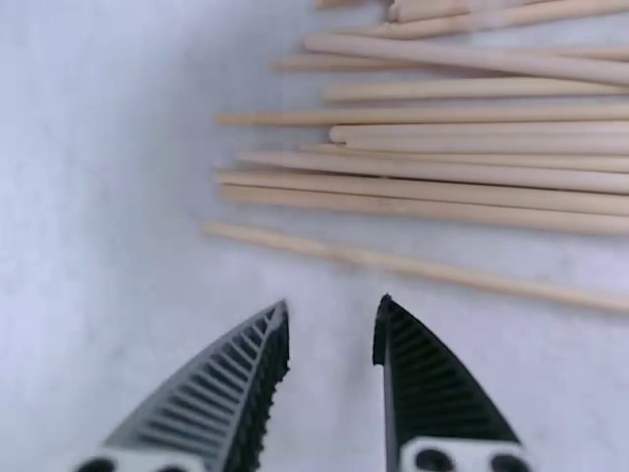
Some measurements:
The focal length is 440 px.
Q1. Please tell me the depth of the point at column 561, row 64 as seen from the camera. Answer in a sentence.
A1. The depth of the point at column 561, row 64 is 12.8 cm.

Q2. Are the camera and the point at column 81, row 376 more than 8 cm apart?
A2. Yes.

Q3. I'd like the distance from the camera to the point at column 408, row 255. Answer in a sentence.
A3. From the look of it, the point at column 408, row 255 is 13.9 cm from the camera.

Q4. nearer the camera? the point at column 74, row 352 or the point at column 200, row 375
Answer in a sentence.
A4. Of the point at column 74, row 352 and the point at column 200, row 375, the one in front from the camera's view is the point at column 200, row 375.

